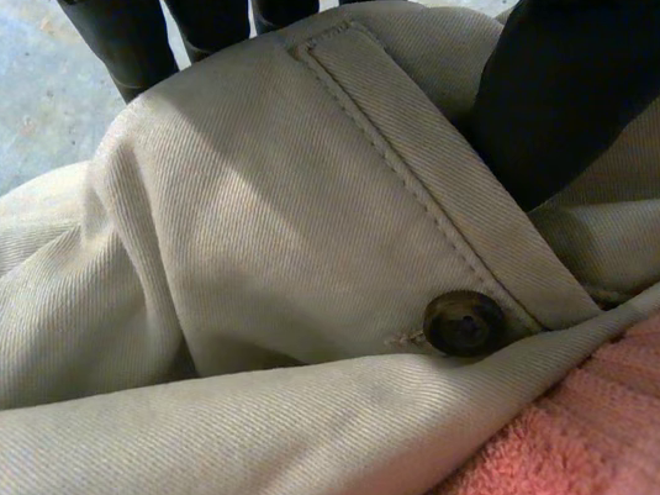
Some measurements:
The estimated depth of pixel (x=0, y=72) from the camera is 17.4 in.
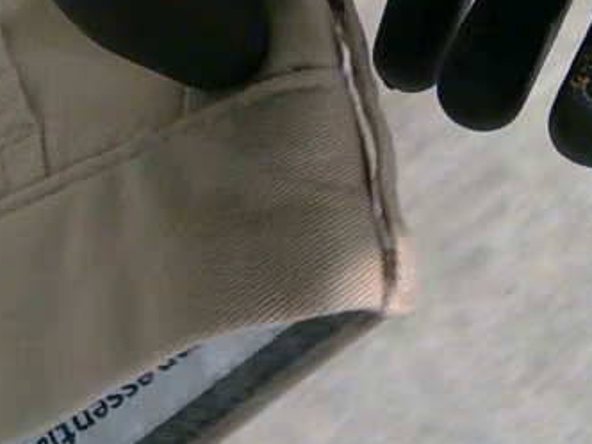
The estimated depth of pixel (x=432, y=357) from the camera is 27.7 in.
